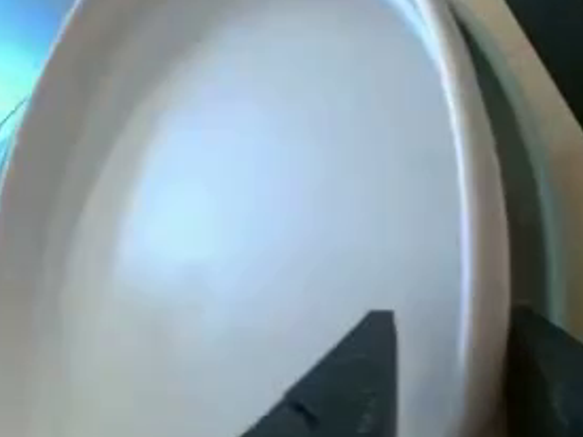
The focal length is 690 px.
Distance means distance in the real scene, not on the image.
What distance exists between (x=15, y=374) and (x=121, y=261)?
47 millimetres

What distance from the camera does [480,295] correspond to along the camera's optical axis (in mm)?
90

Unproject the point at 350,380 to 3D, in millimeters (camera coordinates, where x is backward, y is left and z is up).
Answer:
(-78, -7, -18)

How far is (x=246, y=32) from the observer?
0.17m

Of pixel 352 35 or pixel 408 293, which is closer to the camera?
pixel 408 293

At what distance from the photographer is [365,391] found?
74mm

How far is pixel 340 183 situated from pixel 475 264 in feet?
0.19

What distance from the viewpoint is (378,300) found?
0.13 m

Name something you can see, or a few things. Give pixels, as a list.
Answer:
- grey-green plate [528, 264]

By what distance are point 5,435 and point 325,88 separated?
13.7 cm

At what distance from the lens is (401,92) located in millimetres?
133

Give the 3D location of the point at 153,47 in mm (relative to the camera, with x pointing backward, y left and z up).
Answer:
(-200, 38, 48)

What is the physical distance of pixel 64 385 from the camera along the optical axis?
21.0cm

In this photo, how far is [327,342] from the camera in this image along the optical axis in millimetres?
143

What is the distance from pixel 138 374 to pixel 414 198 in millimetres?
101

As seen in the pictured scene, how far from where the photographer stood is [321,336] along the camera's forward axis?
145 millimetres

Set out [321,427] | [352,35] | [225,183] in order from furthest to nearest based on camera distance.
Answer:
[225,183] > [352,35] > [321,427]

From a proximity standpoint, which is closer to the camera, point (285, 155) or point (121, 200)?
point (285, 155)
